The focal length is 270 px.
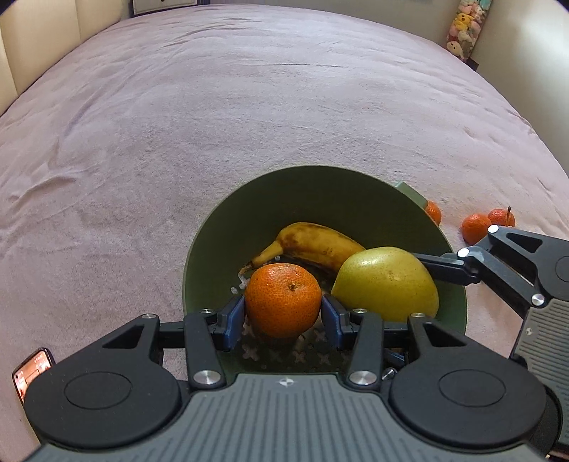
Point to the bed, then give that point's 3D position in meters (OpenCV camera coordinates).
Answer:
(178, 124), at (-0.158, -0.166, 0.343)

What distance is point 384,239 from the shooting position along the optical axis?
0.745 feet

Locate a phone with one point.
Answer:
(30, 371)

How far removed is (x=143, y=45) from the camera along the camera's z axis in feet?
1.875

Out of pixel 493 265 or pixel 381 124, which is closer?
pixel 493 265

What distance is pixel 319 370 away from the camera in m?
0.201

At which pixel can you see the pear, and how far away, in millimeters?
(387, 282), 139 millimeters

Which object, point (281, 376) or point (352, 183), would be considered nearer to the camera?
point (281, 376)

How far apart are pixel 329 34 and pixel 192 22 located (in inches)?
20.95

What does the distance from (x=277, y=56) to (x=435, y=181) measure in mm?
459

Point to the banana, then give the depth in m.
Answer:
[313, 245], 0.223 m

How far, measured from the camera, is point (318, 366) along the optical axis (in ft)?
0.664

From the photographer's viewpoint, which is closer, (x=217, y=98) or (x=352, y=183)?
(x=352, y=183)

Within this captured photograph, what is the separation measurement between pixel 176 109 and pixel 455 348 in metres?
0.446

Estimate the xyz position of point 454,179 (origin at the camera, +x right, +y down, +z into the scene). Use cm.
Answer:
(26.4, -9.2, 34.9)

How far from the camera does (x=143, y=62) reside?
0.489 m

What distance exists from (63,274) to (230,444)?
277 millimetres

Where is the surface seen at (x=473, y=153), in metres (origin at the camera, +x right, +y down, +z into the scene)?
(0.363, -0.165, 0.403)

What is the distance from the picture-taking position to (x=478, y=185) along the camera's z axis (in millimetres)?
351

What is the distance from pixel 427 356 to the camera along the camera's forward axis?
64 mm

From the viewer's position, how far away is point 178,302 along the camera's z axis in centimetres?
21.2

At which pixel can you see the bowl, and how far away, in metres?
[227,227], 0.190 metres

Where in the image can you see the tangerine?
[283,300]
